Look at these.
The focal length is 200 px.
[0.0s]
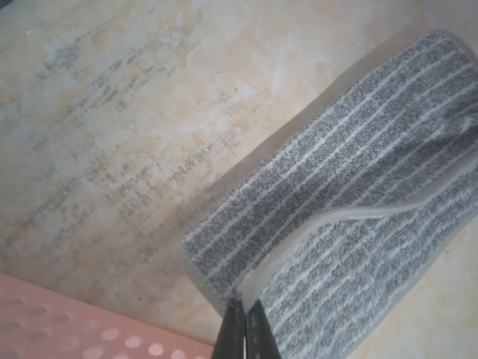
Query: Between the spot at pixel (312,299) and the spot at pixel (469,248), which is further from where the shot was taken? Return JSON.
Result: {"value": "spot at pixel (469,248)"}
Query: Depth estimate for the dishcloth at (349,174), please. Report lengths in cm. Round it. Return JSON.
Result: {"value_cm": 15}
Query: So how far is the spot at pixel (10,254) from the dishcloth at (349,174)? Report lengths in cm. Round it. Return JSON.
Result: {"value_cm": 24}
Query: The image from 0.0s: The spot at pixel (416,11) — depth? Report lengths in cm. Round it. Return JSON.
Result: {"value_cm": 18}
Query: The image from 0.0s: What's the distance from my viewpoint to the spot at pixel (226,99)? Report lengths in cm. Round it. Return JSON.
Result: {"value_cm": 16}
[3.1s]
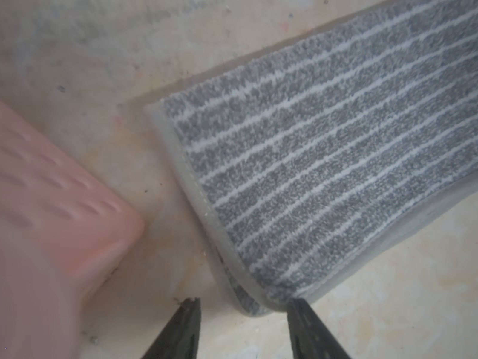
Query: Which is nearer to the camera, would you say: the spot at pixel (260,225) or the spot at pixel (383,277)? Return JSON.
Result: {"value": "spot at pixel (260,225)"}
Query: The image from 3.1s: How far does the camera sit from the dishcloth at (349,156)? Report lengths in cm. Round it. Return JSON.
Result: {"value_cm": 12}
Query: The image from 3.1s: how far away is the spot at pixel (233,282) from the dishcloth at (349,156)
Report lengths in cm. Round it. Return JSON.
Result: {"value_cm": 9}
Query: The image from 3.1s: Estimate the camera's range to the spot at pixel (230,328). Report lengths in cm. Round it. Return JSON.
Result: {"value_cm": 11}
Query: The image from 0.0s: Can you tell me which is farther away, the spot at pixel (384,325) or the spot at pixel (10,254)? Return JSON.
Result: {"value": "spot at pixel (384,325)"}
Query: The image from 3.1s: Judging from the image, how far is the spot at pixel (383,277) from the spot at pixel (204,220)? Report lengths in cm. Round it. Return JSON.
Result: {"value_cm": 12}
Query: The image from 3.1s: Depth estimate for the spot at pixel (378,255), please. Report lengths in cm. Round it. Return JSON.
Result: {"value_cm": 13}
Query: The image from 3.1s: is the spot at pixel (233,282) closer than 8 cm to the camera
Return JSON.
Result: {"value": false}
